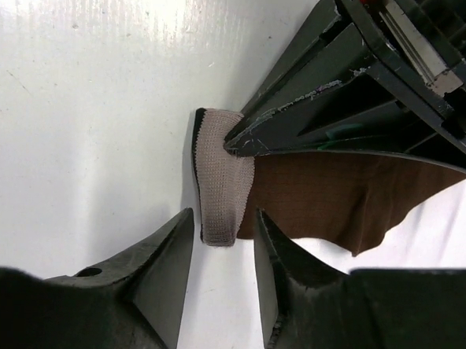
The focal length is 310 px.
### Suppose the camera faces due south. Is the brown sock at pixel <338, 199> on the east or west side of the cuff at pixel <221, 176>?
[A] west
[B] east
A

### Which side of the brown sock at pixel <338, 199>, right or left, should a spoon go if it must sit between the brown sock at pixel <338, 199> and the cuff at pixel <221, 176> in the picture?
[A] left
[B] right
A

